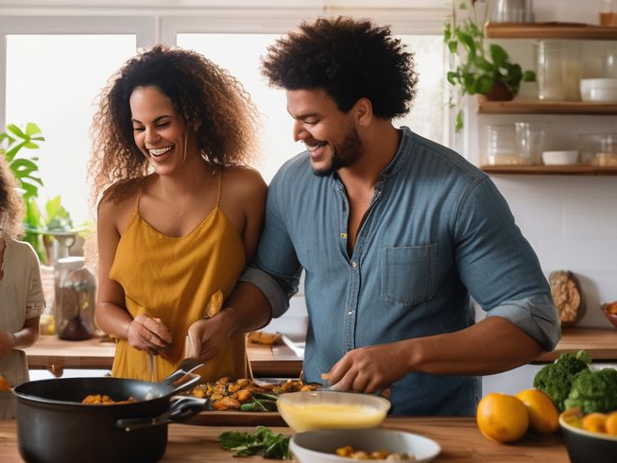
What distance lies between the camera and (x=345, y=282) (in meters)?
2.24

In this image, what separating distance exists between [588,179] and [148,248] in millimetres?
2505

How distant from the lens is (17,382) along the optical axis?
253cm

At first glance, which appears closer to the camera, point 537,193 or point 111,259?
point 111,259

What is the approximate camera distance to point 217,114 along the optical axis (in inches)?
98.5

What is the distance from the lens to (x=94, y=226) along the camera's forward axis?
129 inches

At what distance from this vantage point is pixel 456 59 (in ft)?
14.0

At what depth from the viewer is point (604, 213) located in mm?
4263

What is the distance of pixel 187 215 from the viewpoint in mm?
2461

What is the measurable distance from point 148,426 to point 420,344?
0.72 m

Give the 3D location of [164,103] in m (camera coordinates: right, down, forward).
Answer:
(-0.37, -0.33, 2.36)

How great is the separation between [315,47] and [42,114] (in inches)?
95.1

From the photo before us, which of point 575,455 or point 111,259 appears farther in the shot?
point 111,259

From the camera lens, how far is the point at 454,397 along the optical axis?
225 centimetres

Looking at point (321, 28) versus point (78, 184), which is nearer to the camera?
point (321, 28)

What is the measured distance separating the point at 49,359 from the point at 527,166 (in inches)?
84.2

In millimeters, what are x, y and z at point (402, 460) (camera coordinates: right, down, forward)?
(149, 363, 1459)

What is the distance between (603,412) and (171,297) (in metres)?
1.18

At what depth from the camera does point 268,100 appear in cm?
428

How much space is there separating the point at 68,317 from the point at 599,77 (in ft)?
8.42

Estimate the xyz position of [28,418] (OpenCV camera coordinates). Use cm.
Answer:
(-46, 31, 147)

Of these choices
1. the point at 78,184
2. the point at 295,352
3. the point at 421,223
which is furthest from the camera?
the point at 78,184

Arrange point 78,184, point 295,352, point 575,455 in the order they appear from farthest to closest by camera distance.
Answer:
point 78,184
point 295,352
point 575,455
